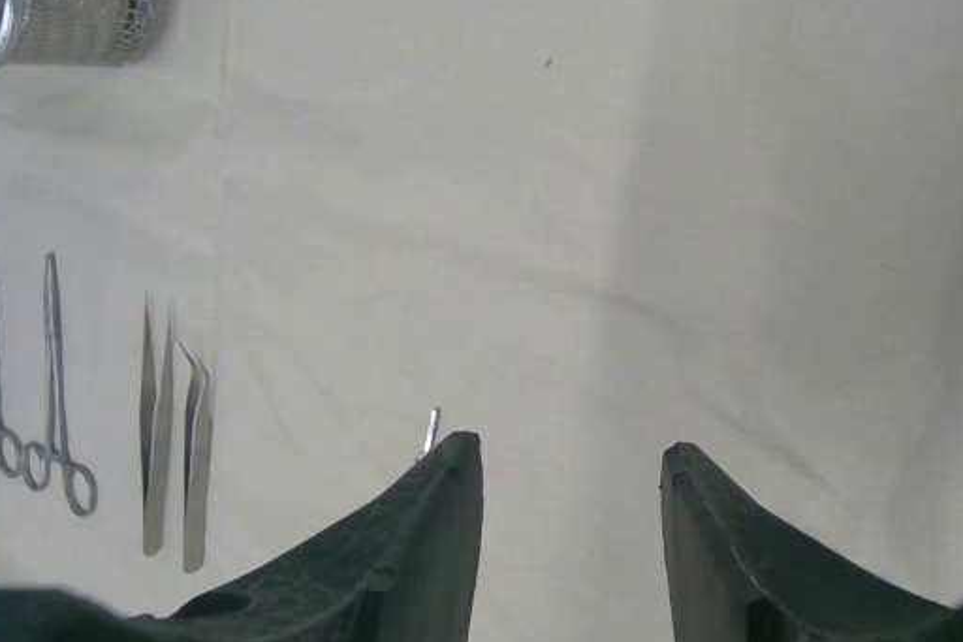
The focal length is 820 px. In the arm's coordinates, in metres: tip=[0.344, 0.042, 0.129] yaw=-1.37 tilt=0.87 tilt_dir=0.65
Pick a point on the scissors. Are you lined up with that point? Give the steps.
Scissors: pixel (44, 454)
Where the gripper would land if lowered straight down: (747, 380)
Offset right in the image ≈ -0.405 m
Offset up in the image ≈ -0.068 m
Image right, in the arm's axes = (cos(yaw), sin(yaw)) = (cos(-1.37), sin(-1.37)) = (0.199, -0.980)
Image up, in the arm's axes = (-sin(yaw), cos(yaw)) = (0.980, 0.199)
Move = offset right × image right + offset up × image up = -0.405 × (0.199, -0.980) + (-0.068) × (0.980, 0.199) = (-0.147, 0.383) m
Goal = tip + move = (0.344, 0.042) + (-0.147, 0.383) = (0.197, 0.425) m
Distance to move = √((-0.147)² + 0.383²) = 0.410 m
Lined up (within 0.02 m)? 0.410 ≥ 0.02, so no
